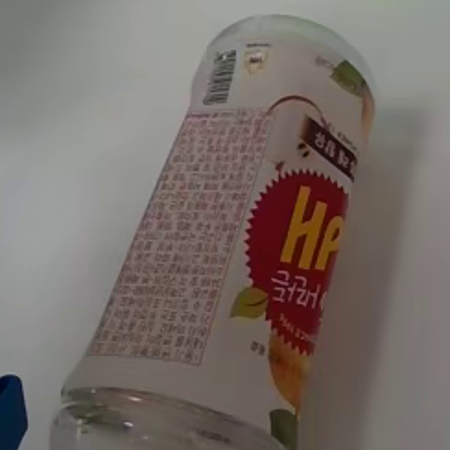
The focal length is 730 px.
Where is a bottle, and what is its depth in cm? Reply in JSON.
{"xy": [185, 410], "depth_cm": 18.0}
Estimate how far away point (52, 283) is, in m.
0.31
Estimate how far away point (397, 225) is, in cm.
26.7
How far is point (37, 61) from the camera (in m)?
0.41
